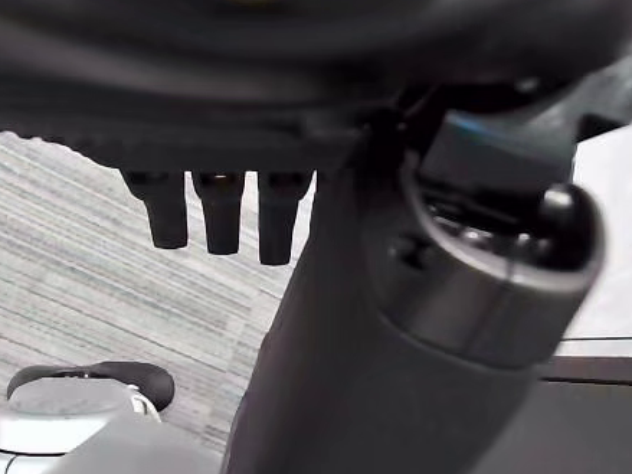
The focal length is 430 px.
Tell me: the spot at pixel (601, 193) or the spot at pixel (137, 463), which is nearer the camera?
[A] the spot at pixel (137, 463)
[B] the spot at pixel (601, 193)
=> A
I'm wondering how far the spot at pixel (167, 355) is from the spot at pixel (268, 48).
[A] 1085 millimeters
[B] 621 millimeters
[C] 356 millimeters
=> B
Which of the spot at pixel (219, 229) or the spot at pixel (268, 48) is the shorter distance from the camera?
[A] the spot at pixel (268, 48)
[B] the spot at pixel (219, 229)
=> A
